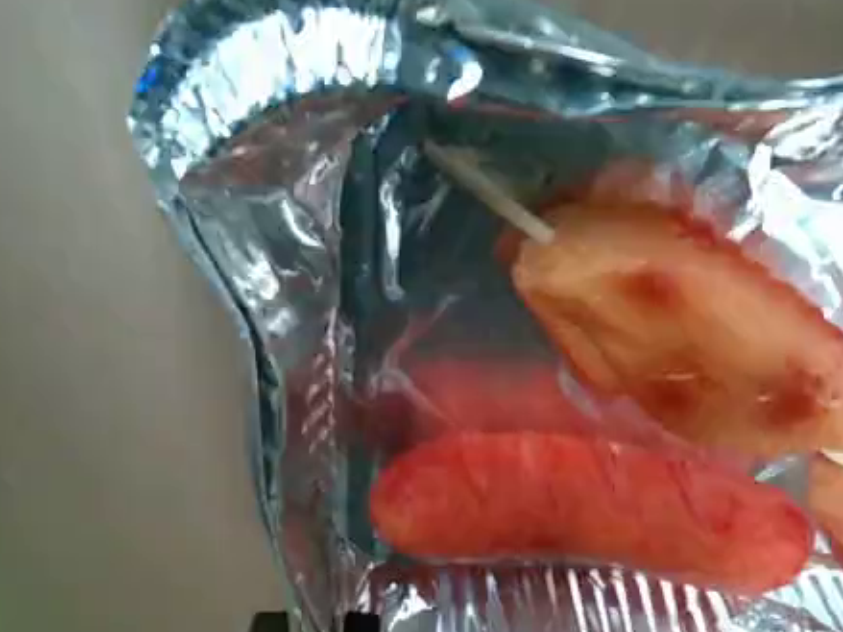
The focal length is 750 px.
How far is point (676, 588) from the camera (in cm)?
17.5
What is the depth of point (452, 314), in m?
0.154
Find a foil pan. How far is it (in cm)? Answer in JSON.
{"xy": [306, 72], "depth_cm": 9.9}
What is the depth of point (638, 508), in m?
0.149
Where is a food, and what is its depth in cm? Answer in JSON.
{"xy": [511, 496], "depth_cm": 15.1}
